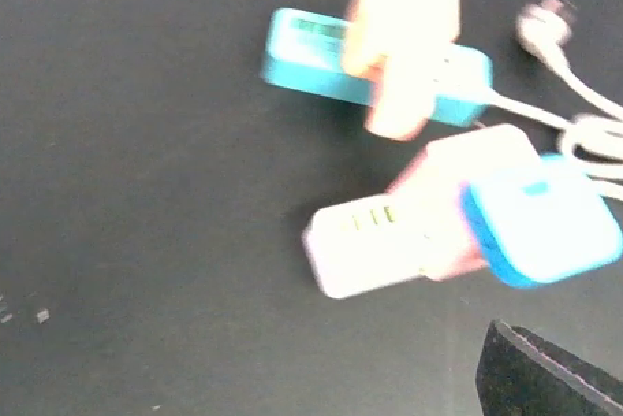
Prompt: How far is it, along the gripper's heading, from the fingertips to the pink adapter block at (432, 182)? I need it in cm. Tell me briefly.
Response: About 18.3 cm, forward only.

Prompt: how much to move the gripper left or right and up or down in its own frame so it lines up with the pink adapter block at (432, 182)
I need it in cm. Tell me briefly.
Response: Move 10.3 cm right and 5.8 cm down.

